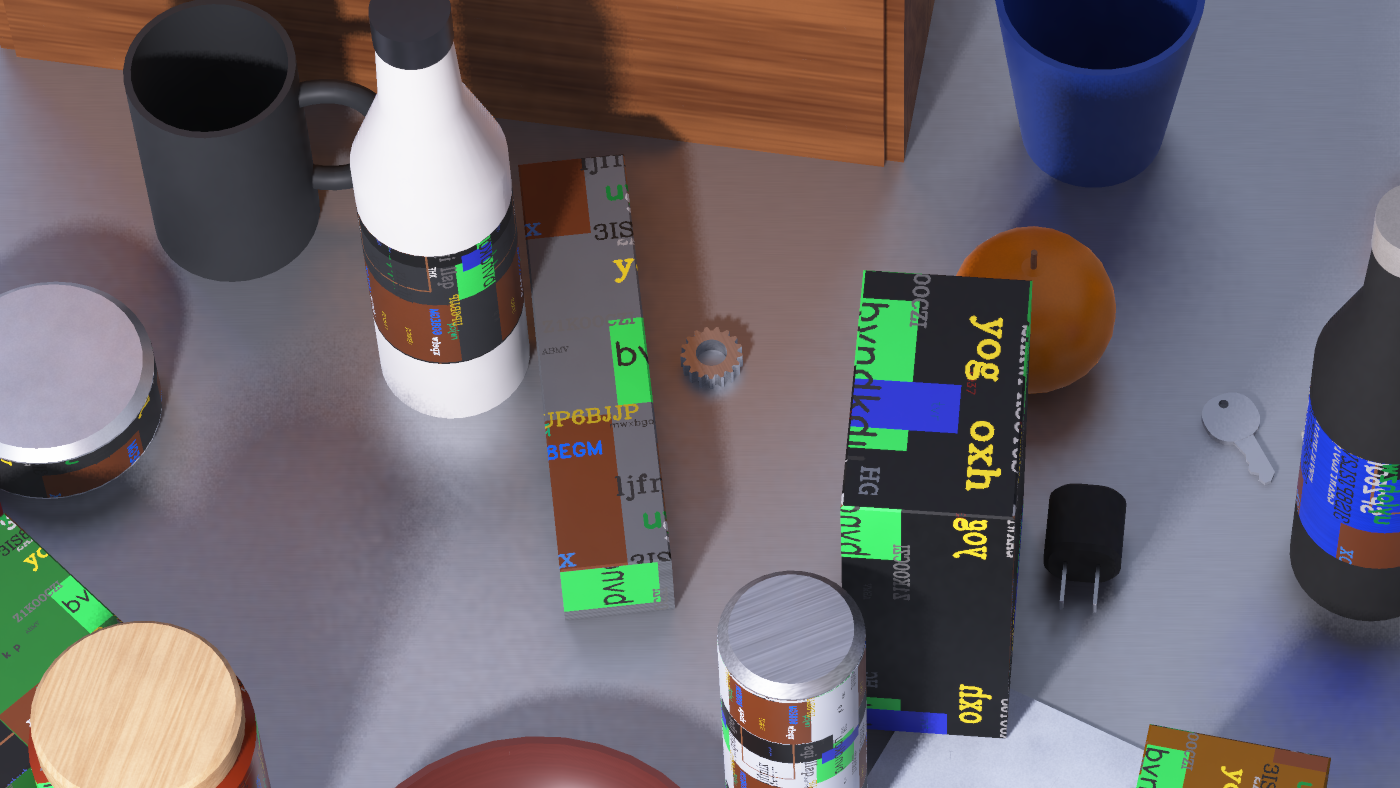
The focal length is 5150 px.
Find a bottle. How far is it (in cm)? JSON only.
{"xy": [437, 222], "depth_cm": 193.0}
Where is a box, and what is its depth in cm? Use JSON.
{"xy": [937, 496], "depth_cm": 182.7}
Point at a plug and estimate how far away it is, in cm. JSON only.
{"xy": [1084, 535], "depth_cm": 197.5}
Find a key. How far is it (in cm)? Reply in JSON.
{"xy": [1238, 430], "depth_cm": 202.8}
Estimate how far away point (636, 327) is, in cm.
202.0
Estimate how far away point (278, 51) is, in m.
2.040
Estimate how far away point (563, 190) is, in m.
2.057
